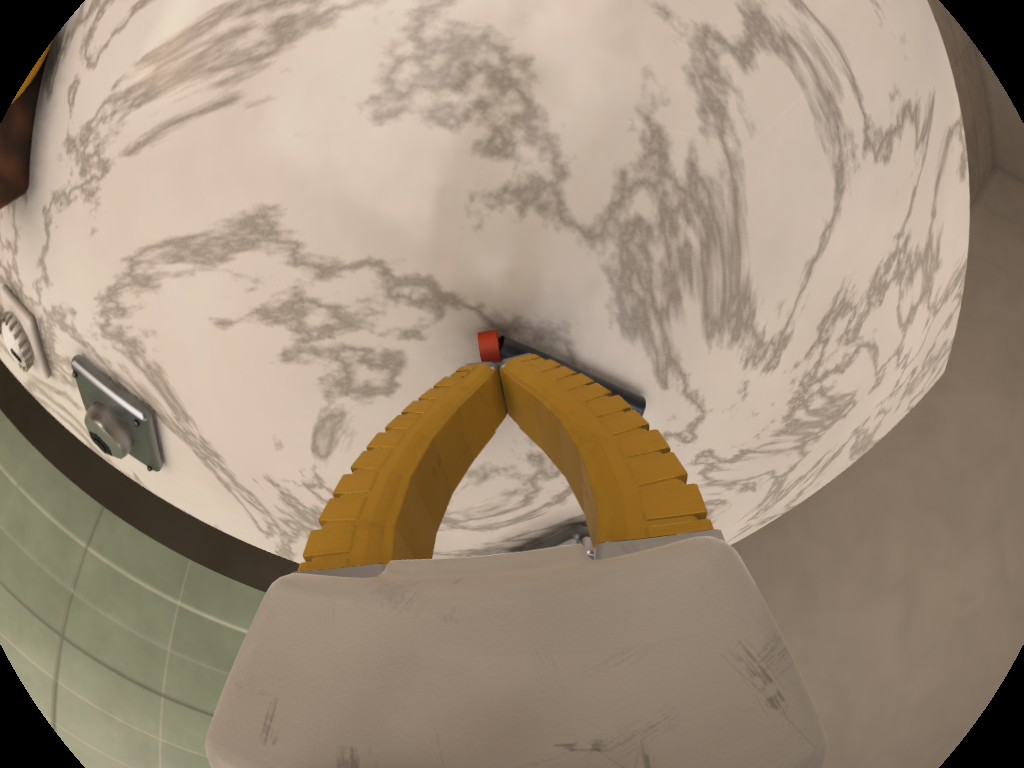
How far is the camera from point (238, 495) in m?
0.302

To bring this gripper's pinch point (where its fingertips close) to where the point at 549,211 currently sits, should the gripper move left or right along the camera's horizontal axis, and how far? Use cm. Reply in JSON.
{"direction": "right", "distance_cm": 2.2}

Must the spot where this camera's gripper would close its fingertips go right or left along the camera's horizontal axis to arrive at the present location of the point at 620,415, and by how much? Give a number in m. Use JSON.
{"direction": "right", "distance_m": 0.036}

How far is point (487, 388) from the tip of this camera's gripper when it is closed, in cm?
2.1

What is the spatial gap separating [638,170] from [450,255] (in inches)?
3.90

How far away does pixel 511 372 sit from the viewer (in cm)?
14.9

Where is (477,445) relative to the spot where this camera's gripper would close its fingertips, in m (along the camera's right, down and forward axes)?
(-0.010, 0.024, -0.028)

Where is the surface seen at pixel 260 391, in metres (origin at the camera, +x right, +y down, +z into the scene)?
(-0.180, 0.005, 0.203)

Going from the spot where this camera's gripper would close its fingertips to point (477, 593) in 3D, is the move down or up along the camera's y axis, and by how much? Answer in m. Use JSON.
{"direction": "down", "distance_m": 0.029}

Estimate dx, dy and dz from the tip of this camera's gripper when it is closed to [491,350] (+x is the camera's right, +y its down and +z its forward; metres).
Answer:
(-0.006, -0.018, 0.008)

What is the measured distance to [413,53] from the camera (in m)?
0.091

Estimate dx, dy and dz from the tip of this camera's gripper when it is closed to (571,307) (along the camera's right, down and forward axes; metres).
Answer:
(0.036, -0.042, 0.013)

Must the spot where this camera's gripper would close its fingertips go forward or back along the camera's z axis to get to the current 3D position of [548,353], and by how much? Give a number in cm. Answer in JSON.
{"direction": "forward", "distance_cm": 3.3}

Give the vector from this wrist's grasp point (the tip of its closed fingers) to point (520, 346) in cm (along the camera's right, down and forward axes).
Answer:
(0.9, -2.1, 1.5)

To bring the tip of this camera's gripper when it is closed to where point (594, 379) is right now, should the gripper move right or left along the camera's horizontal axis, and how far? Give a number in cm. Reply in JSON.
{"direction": "right", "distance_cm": 5.4}

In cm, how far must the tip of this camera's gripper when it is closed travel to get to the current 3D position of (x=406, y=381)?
7.3

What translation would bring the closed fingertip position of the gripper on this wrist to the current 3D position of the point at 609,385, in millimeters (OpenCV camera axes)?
(65, 0, 40)

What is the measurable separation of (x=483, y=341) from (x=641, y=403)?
0.116 m

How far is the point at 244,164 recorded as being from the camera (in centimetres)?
10.8

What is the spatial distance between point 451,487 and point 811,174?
0.836 ft
